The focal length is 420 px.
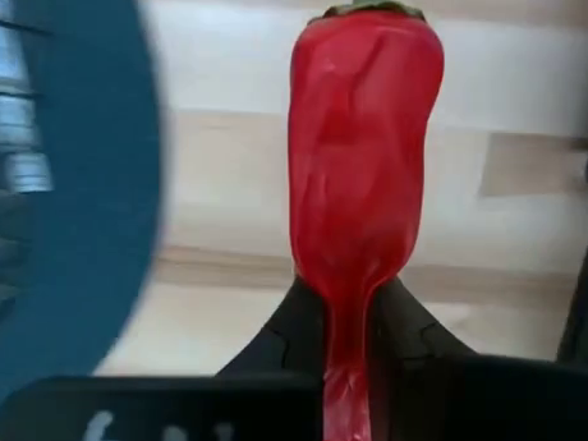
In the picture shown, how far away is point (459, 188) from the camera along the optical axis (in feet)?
0.667

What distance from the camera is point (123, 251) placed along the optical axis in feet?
0.689

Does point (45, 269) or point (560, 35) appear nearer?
point (560, 35)

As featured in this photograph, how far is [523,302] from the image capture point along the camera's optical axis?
218mm

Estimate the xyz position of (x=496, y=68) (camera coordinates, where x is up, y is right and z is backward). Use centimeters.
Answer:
(7.0, 9.3, -19.0)

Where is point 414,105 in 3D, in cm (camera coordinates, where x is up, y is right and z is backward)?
(2.4, 2.5, -8.5)

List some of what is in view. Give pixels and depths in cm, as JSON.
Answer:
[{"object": "small red pepper", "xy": [363, 142], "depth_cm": 8.5}]

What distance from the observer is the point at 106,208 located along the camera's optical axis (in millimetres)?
205

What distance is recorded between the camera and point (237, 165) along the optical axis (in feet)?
0.658

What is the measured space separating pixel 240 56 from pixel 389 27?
122 mm

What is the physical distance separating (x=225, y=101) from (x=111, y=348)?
0.145 metres

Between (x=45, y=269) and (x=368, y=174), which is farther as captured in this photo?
(x=45, y=269)

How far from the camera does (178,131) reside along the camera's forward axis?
19.7 centimetres

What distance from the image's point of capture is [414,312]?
0.262ft

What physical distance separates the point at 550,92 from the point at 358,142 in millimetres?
157

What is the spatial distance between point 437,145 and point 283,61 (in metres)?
0.083

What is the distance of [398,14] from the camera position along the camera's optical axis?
0.082 m

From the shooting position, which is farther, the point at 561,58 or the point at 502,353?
the point at 502,353
